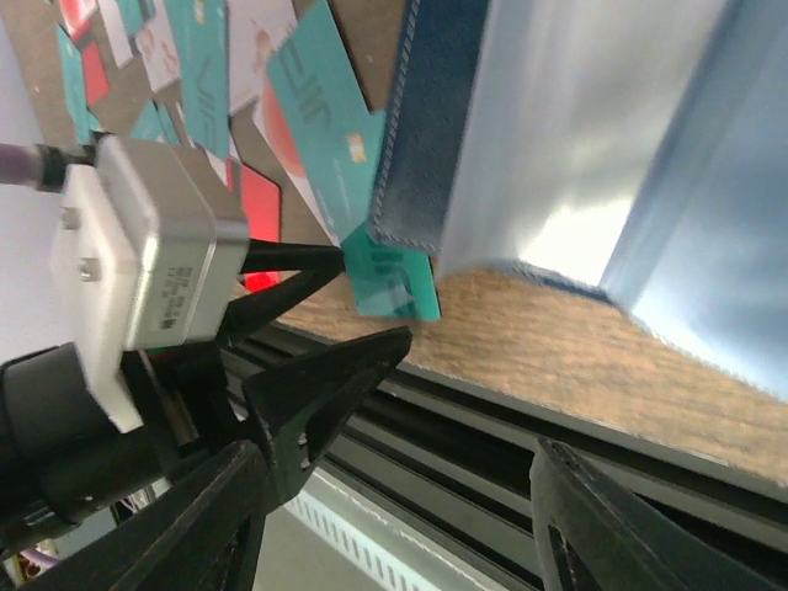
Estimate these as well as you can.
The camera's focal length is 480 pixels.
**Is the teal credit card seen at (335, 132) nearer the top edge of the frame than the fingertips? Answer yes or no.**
yes

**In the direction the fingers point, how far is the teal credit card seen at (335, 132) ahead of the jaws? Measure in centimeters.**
15

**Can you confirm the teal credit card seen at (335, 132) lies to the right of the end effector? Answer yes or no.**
no

